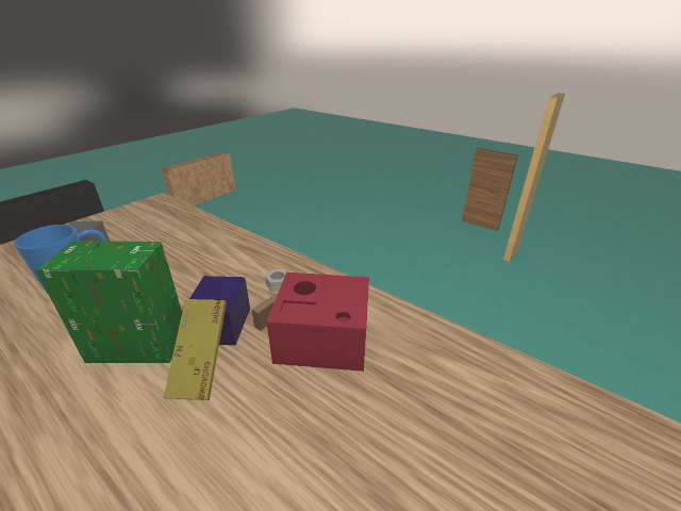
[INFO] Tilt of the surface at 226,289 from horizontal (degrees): 0 degrees
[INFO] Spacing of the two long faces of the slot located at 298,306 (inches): 1 inch
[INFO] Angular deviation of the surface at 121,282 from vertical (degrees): 0 degrees
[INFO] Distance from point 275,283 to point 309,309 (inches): 6 inches
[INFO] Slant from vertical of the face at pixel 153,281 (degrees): 0 degrees
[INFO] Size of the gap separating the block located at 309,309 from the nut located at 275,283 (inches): 2 inches
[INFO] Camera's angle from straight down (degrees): 58 degrees
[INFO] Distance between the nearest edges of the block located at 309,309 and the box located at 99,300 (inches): 6 inches
